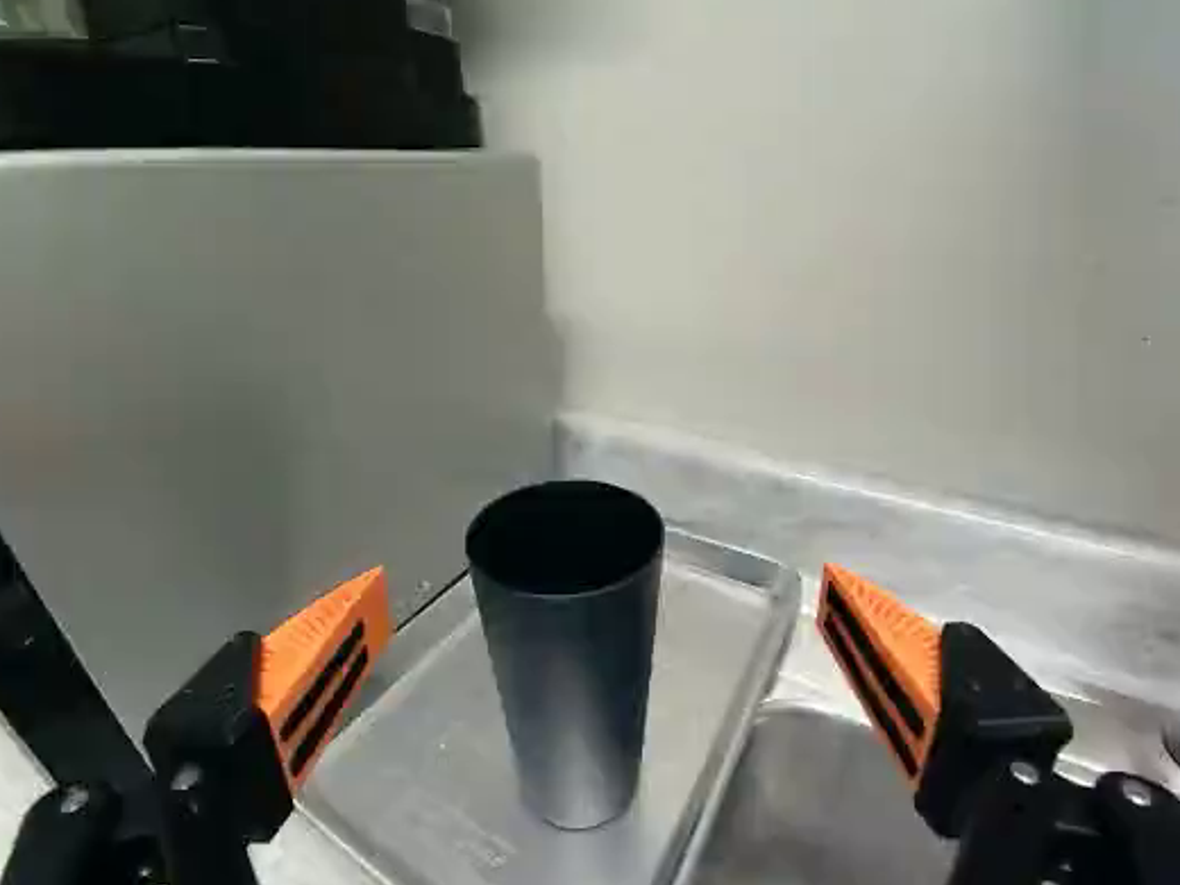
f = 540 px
the dark tapered cup size along longest axis (mm): 182
width of the dark tapered cup in scene (mm): 73
camera-to-metal tray distance (mm): 275
